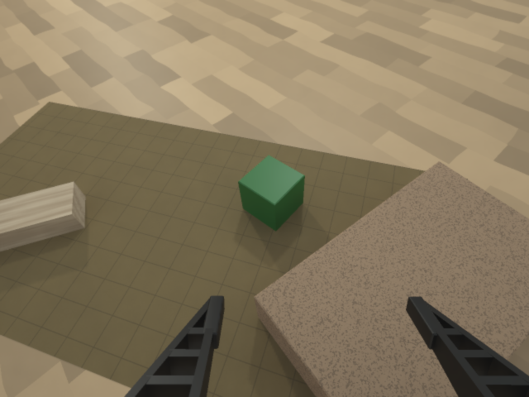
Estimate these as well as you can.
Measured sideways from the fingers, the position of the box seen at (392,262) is five centimetres to the right.
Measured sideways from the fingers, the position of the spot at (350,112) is seven centimetres to the right.
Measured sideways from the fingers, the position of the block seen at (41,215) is nineteen centimetres to the left.
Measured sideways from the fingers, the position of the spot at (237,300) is four centimetres to the left.
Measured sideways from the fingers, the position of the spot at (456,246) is nine centimetres to the right.
